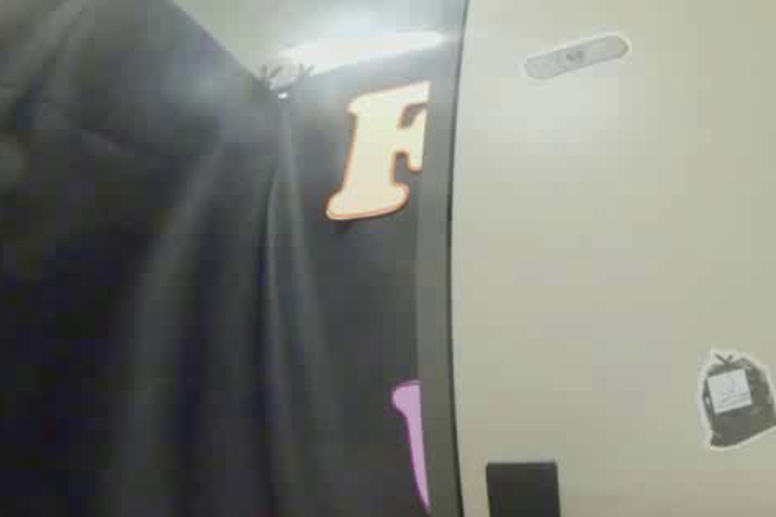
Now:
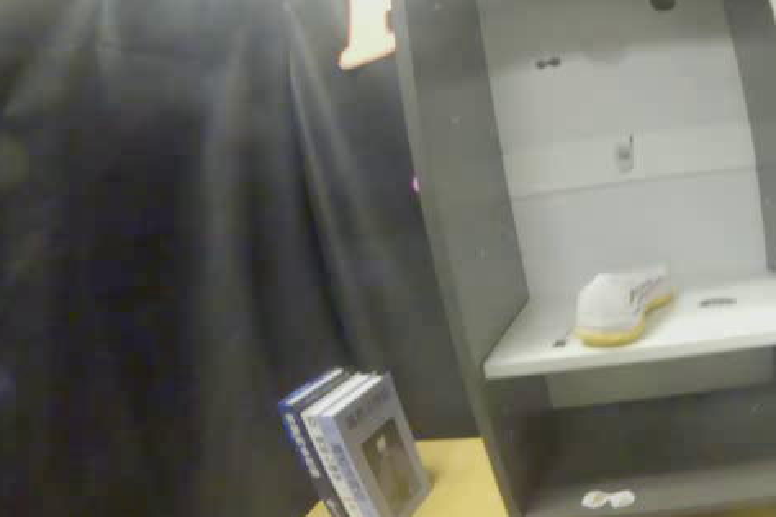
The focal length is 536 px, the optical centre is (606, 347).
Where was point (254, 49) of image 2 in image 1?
[232, 161]
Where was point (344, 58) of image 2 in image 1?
[334, 204]
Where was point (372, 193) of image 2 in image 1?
[338, 389]
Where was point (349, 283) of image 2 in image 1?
[296, 491]
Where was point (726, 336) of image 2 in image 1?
out of view
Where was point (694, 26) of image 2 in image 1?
out of view
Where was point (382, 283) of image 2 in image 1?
[336, 500]
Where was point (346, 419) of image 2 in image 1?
out of view
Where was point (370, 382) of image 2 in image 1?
out of view
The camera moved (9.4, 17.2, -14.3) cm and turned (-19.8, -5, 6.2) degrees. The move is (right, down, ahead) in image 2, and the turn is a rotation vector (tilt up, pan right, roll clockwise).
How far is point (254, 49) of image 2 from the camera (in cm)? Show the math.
In image 1: (232, 161)
Lens distortion: too large to triangulate
Estimated depth: about 70.7 cm
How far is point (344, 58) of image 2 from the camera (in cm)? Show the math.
In image 1: (334, 204)
Lens distortion: too large to triangulate
Estimated depth: about 75.1 cm
